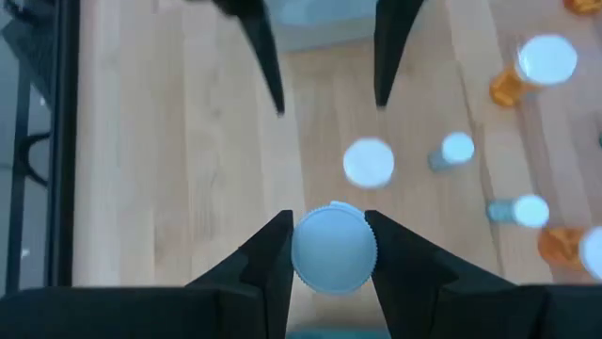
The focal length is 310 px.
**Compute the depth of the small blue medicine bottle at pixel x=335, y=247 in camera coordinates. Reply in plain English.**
The depth of the small blue medicine bottle at pixel x=335, y=247 is 9.2 centimetres.

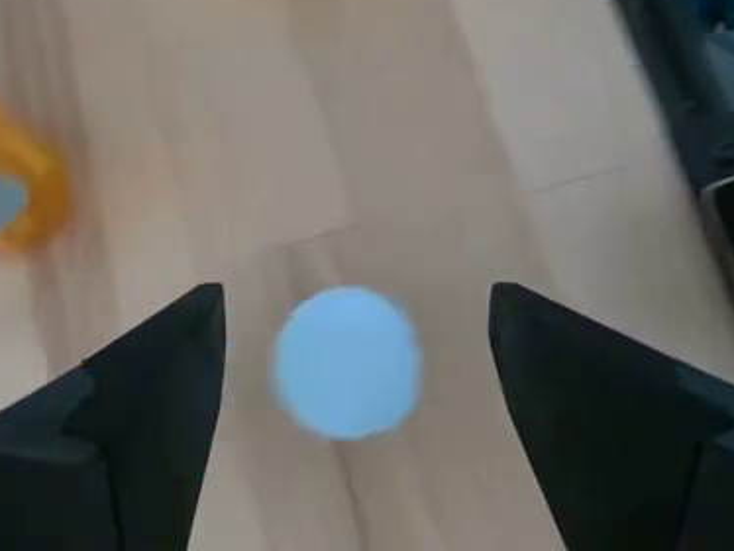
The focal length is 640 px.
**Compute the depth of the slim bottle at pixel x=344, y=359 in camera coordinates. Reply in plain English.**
The depth of the slim bottle at pixel x=344, y=359 is 11.2 centimetres.

